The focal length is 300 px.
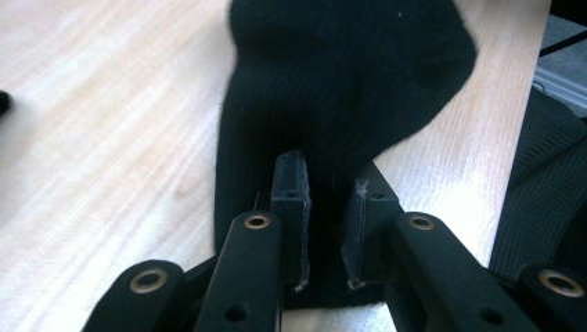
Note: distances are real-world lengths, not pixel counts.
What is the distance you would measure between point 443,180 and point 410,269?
9.3 cm

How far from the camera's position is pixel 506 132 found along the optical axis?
15.6 centimetres

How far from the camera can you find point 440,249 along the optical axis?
0.06 m

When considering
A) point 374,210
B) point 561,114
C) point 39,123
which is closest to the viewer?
point 374,210

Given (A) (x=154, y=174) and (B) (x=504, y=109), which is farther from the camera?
(B) (x=504, y=109)

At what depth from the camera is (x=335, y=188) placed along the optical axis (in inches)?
3.53

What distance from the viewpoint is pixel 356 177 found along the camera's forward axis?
8.9 cm

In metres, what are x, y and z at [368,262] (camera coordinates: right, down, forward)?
(0.020, 0.025, 0.078)

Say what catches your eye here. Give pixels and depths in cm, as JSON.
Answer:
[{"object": "sock", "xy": [332, 89], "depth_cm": 10.3}]

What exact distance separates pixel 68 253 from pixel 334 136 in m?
0.11

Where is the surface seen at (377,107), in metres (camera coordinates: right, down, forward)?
(0.031, -0.022, 0.110)

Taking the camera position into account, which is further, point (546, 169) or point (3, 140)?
point (546, 169)

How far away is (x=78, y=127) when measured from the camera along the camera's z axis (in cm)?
14.4

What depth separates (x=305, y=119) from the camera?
10.0 cm

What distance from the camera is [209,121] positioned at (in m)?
0.15

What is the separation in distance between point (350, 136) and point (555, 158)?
15.9 cm

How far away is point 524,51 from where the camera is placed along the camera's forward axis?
7.39 inches

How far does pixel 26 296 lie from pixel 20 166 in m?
0.06
